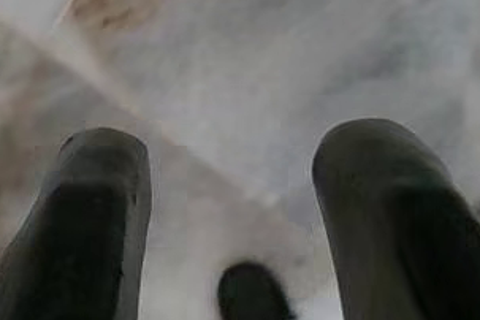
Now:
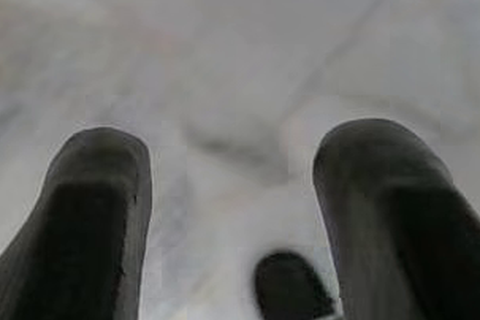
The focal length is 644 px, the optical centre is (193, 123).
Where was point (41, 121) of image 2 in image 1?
[332, 1]
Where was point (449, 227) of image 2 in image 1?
on the gripper
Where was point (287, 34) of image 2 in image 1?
out of view
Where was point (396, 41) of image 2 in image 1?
out of view
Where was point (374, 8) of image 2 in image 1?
out of view
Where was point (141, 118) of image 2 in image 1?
[435, 29]
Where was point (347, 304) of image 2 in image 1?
on the gripper
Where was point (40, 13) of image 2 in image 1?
out of view
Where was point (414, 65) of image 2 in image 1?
out of view
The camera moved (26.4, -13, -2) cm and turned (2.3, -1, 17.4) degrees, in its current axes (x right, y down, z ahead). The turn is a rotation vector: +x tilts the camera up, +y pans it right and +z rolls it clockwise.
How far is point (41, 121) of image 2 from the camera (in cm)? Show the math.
Same point in image 1: (332, 1)
Lens distortion: small
Corrected for the turn = (332, 1) rotated by (-2.3, 1, -17.4) degrees = (304, -11)
Parallax in x = 304 - 41 = 263 px
Pixels from centre = 304 - 193 = 111 px
Depth = (focal length · move right - pixels from centre · move ahead) / parallax = (644 · 26.4 - 111 · (-2)) / 263 = (17001.6 - (-222)) / 263 = 17223.6 / 263 = 65.5 cm
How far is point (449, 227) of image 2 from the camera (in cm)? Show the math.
Same point in image 1: it moves with the camera, so can't triangulate
Depth by eye ≈ 6.8 cm
